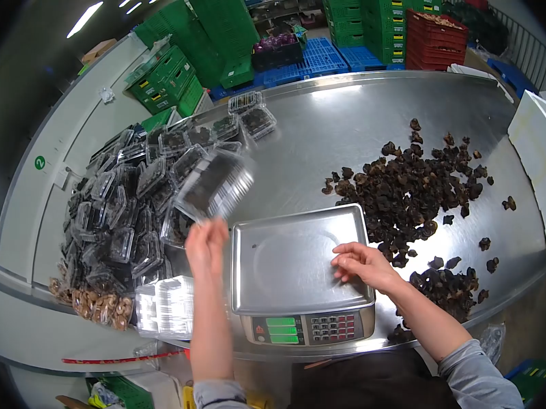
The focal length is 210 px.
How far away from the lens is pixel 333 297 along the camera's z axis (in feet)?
1.383

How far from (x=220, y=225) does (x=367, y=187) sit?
0.426 meters

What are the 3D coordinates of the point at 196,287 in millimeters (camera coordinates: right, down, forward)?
(-139, 149, 341)

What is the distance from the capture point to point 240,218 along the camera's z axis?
690 mm

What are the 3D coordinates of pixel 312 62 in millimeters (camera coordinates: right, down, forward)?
(533, -1962, 2375)

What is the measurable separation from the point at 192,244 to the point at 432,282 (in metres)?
0.606

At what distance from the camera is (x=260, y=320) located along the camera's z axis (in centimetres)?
48.0

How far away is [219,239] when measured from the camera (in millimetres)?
413

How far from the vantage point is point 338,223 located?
494 millimetres

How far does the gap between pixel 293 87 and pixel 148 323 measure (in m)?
1.184

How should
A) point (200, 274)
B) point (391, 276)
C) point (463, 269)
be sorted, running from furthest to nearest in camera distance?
point (463, 269), point (200, 274), point (391, 276)

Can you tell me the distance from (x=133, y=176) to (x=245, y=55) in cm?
248.7

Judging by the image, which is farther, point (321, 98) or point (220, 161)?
point (321, 98)

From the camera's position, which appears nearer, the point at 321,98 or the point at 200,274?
the point at 200,274

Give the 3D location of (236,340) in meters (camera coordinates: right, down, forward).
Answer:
(-0.132, 0.478, 0.621)

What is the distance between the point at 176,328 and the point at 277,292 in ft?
1.062

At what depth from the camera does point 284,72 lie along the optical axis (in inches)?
94.08

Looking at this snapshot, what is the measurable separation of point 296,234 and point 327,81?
83.8 cm

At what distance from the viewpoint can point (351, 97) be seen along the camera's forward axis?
0.839m

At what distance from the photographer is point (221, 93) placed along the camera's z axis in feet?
8.860

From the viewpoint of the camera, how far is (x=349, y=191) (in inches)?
24.47

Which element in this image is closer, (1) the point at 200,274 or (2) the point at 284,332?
(1) the point at 200,274

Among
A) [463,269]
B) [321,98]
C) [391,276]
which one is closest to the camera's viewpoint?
[391,276]
